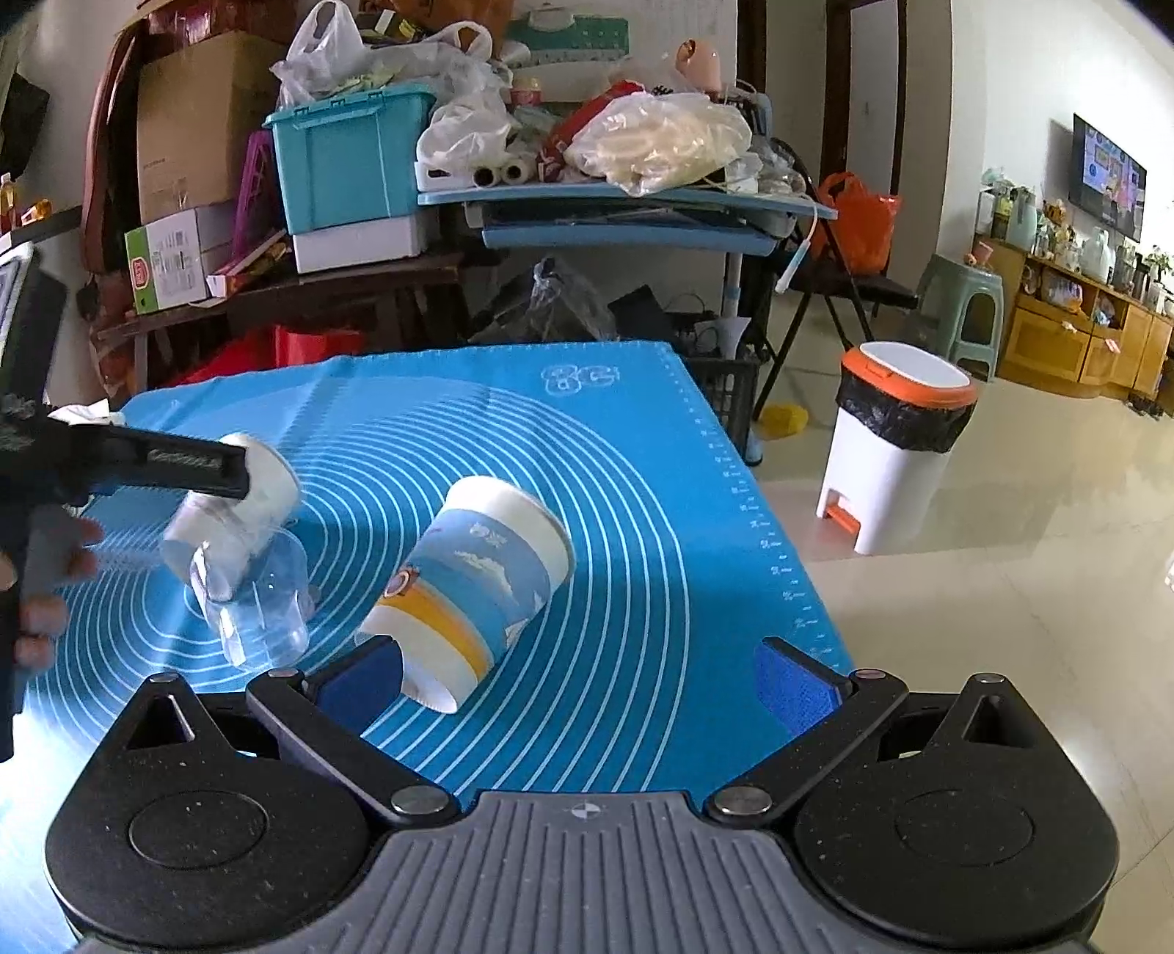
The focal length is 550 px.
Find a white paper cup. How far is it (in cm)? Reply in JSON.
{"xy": [495, 555], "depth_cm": 20.5}
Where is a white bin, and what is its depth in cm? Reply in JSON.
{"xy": [907, 402], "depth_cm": 74.3}
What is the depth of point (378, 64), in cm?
69.4
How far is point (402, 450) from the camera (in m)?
0.371
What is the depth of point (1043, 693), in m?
0.699
